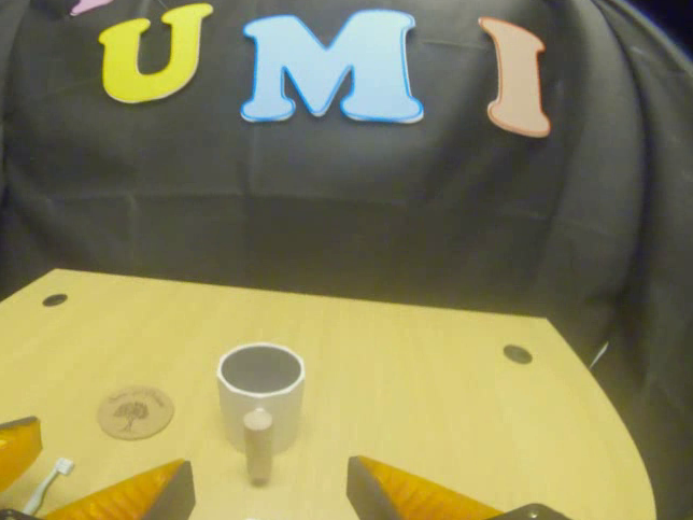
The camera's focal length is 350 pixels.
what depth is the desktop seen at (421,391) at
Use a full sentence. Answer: Along the camera's viewing axis, the desktop seen at (421,391) is 385 mm out.
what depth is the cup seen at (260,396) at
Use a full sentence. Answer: Along the camera's viewing axis, the cup seen at (260,396) is 239 mm out.
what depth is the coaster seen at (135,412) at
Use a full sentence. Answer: Along the camera's viewing axis, the coaster seen at (135,412) is 281 mm out.
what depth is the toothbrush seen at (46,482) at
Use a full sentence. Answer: Along the camera's viewing axis, the toothbrush seen at (46,482) is 155 mm out.
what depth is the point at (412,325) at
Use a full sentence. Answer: Along the camera's viewing axis, the point at (412,325) is 544 mm out.
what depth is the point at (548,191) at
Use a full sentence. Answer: Along the camera's viewing axis, the point at (548,191) is 626 mm out.
